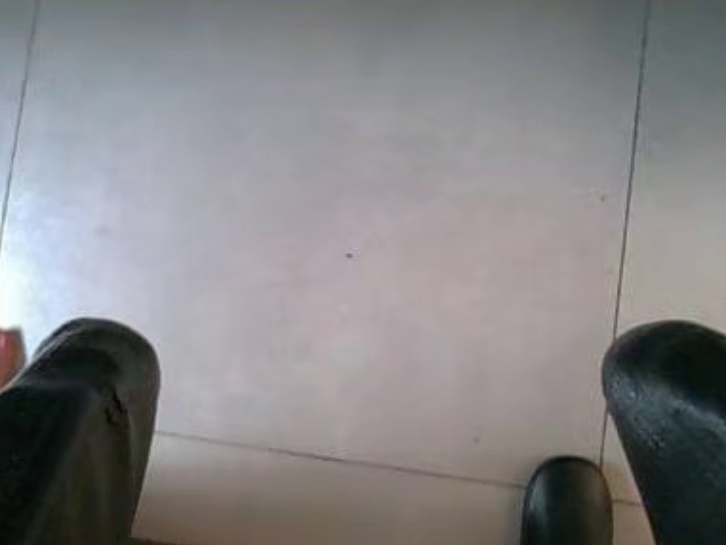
**Question:** Calculate the distance from point (x=338, y=244) to the tiled floor located at (x=347, y=153). No need to be exact. Tell me briefly.
**Answer:** 3 inches or so.

**Question:** Calculate the distance from point (x=277, y=420) to point (x=471, y=140). No need to be exact. Tell me briefly.
**Answer:** 11 inches or so.

**Question:** Calculate the distance from point (x=500, y=298) to point (x=688, y=307). No need to be exact. Tell me briefly.
**Answer:** 6 inches or so.

**Question:** Calculate the distance from point (x=479, y=63) to point (x=540, y=121). No need to be exact. Tell me briefly.
**Answer:** 3 inches or so.

**Question:** camera to point (x=471, y=140) distance pls
No need to be exact. Tell me briefly.
**Answer:** About 26 inches.

**Question:** If I'm looking through this camera, how far away is the tiled floor located at (x=347, y=153)? No need to be exact. Tell me briefly.
**Answer:** I'd say 27 inches.

**Question:** Please report the distance between the lens and point (x=500, y=298). No need to be exact. Tell me briefly.
**Answer:** Its depth is about 26 inches.

**Question:** Give me the depth of point (x=540, y=121). No need to be exact. Tell me briefly.
**Answer:** Its depth is about 26 inches.

